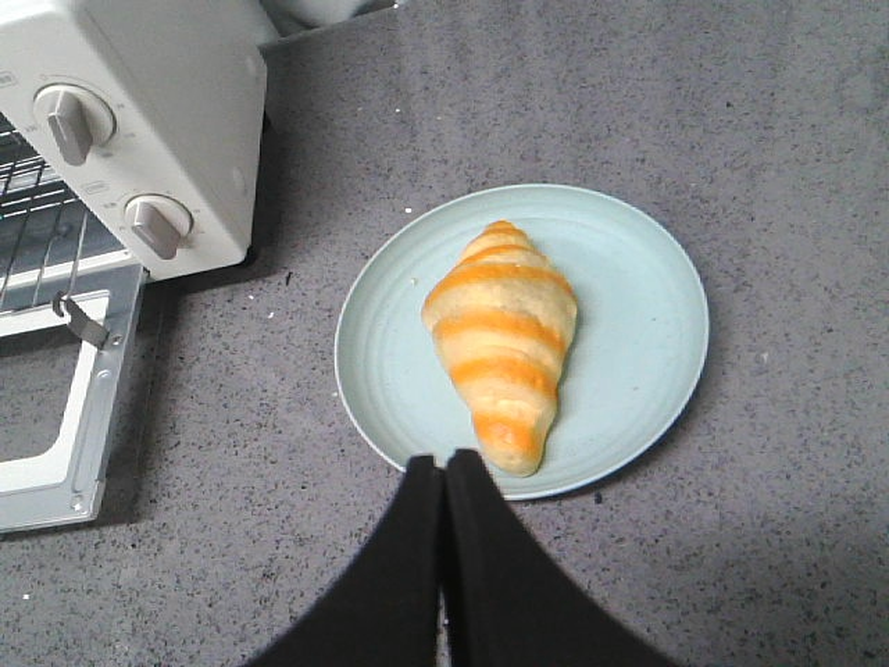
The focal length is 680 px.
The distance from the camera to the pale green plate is 0.364 m.
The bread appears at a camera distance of 0.339 m.
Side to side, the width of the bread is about 0.076 m.
